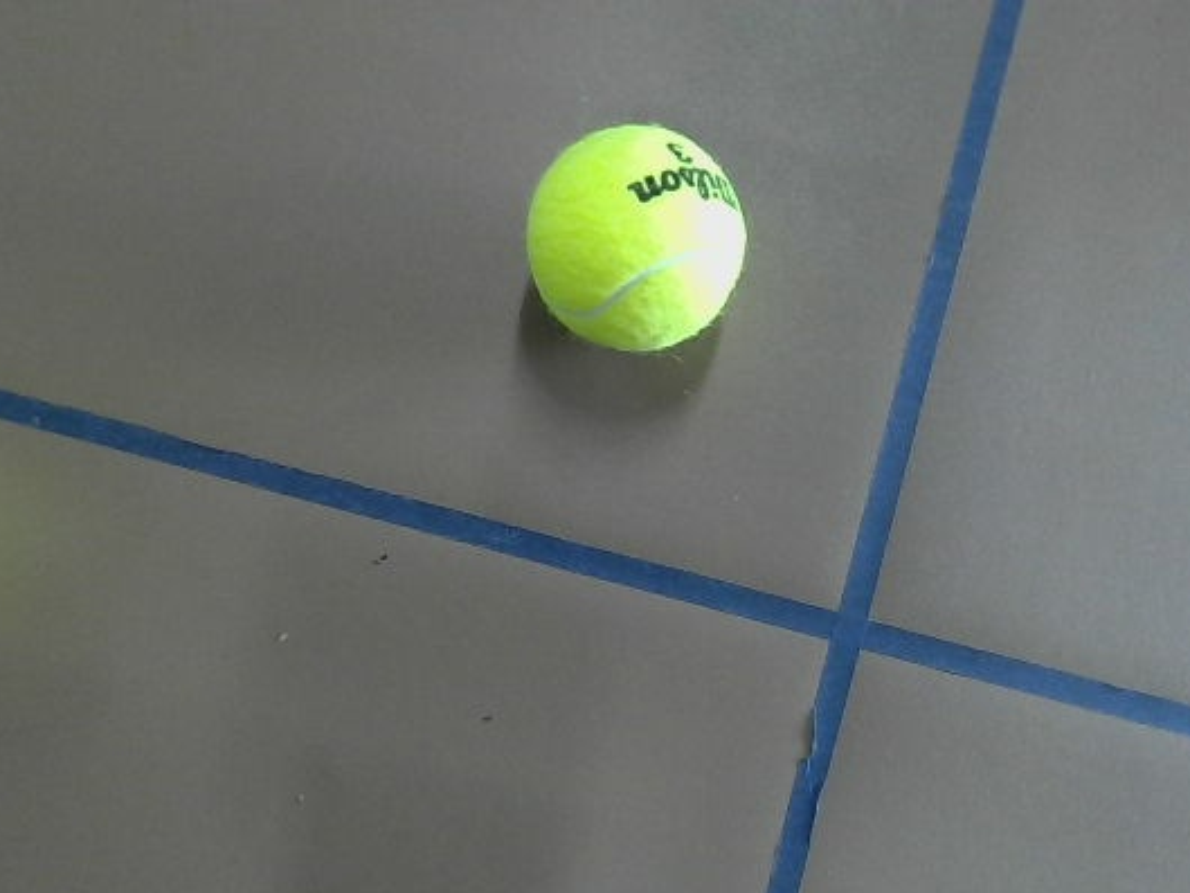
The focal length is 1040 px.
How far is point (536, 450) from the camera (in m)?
0.357
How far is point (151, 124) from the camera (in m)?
0.370
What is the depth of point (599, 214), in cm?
29.9
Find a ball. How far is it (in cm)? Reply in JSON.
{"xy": [635, 219], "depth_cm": 29.7}
